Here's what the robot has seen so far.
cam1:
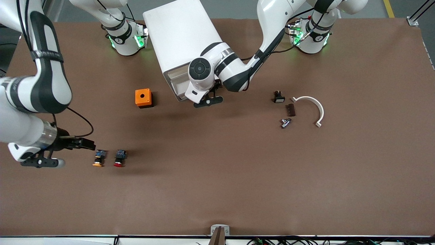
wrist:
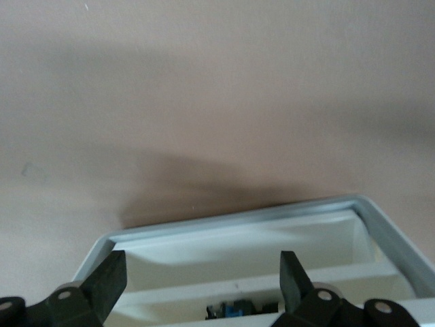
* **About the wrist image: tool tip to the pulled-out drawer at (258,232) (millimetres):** 113
